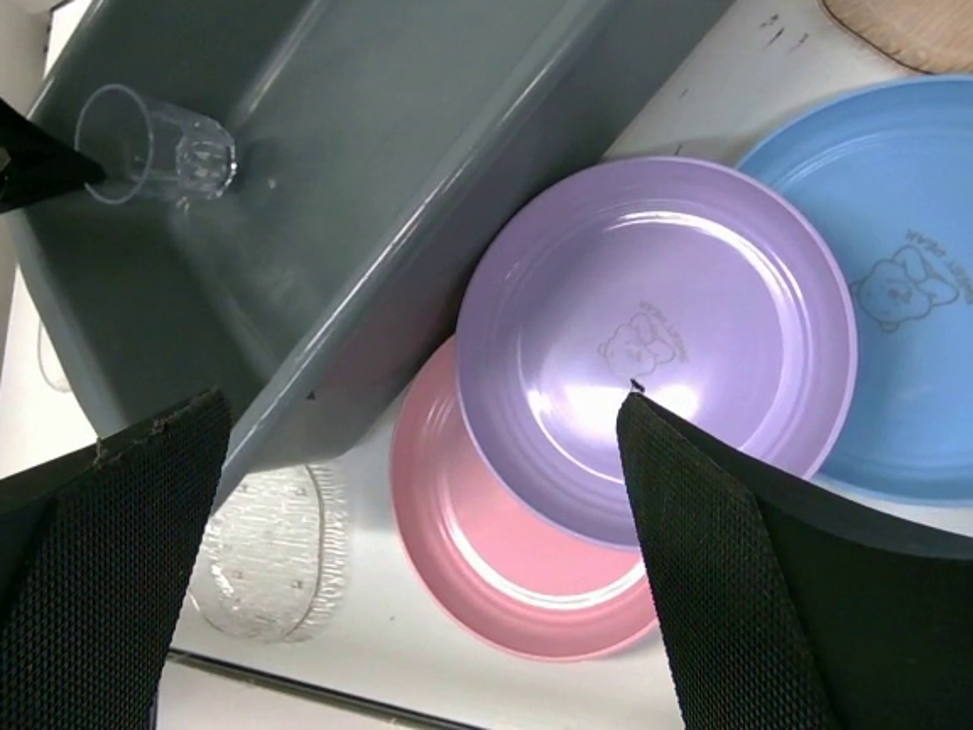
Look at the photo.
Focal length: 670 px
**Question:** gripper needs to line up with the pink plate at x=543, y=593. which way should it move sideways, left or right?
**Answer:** right

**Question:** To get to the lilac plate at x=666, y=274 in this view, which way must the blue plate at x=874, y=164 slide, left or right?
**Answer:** left

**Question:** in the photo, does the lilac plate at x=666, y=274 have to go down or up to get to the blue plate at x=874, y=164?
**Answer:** up

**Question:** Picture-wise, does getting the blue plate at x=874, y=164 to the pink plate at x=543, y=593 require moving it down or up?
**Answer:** down

